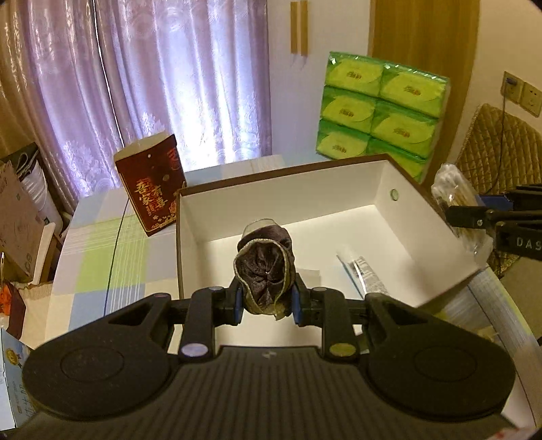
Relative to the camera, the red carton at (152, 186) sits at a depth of 362 mm.
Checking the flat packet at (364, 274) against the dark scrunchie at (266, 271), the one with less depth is the dark scrunchie.
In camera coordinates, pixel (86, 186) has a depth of 1234 mm.
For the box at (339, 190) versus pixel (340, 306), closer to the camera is pixel (340, 306).
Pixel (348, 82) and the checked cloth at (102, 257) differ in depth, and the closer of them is the checked cloth at (102, 257).
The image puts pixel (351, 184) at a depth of 409 mm.
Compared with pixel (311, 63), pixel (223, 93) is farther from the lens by 444 mm.
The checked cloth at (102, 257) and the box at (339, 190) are 439 mm apart.
